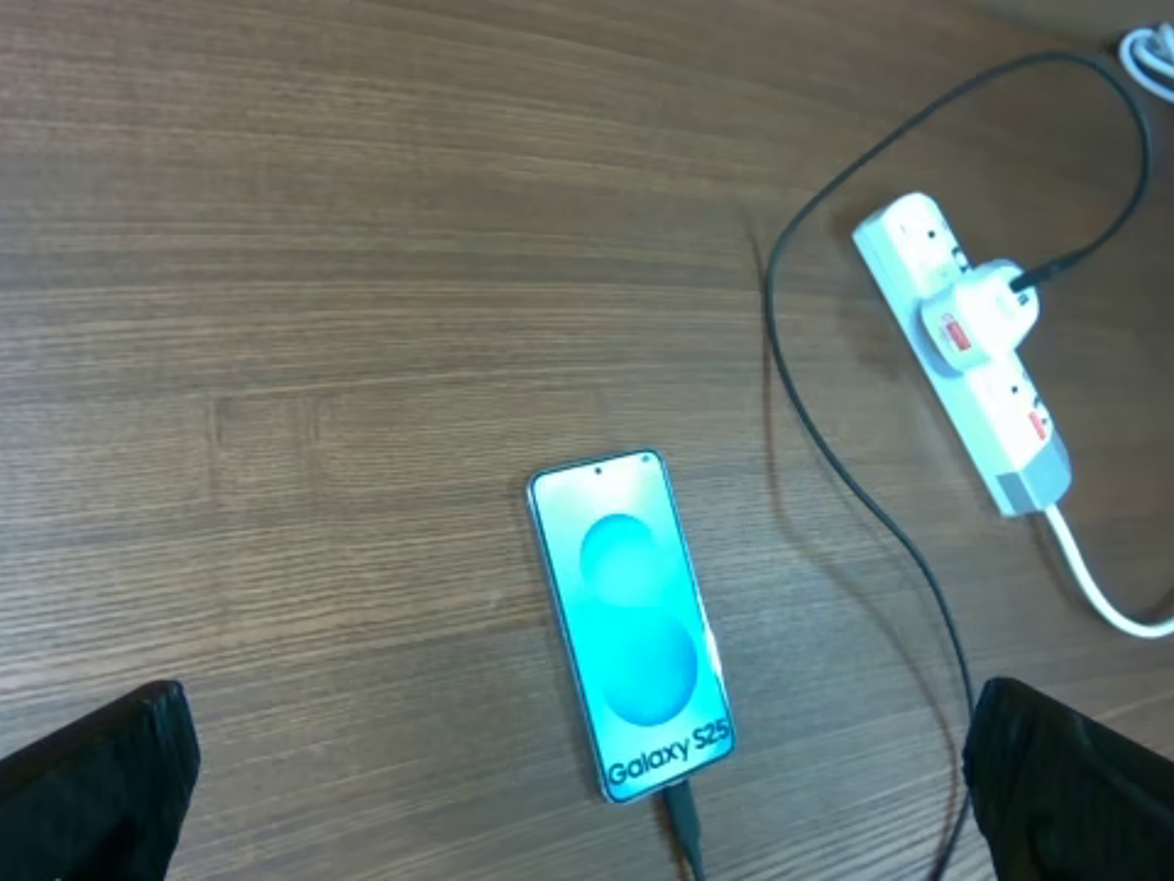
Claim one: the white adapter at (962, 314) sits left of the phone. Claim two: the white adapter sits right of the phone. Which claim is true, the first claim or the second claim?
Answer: the second claim
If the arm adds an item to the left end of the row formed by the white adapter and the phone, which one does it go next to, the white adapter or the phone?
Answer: the phone
